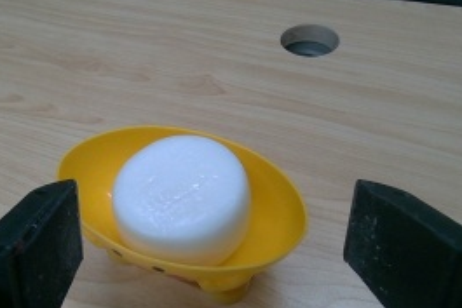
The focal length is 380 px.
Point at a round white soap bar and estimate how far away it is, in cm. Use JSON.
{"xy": [182, 187], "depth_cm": 17.2}
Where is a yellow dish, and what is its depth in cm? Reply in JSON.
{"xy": [91, 164], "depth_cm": 21.0}
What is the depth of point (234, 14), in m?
0.374
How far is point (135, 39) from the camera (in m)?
0.368
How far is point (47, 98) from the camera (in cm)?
32.7
